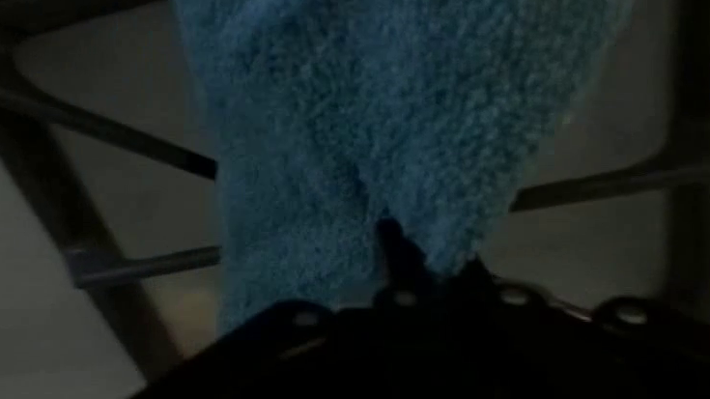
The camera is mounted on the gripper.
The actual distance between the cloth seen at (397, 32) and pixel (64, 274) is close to 23.5 centimetres.
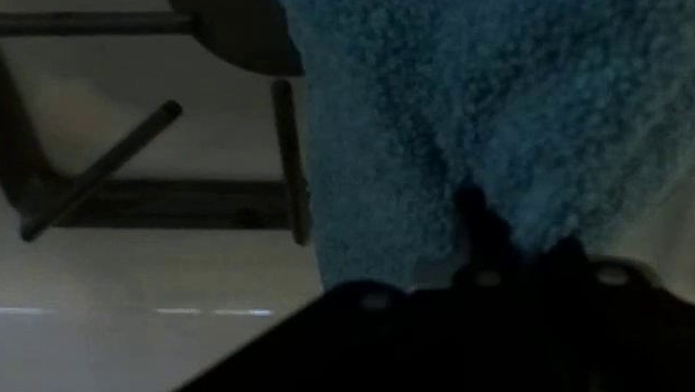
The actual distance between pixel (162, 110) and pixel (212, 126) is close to 3.1 centimetres.
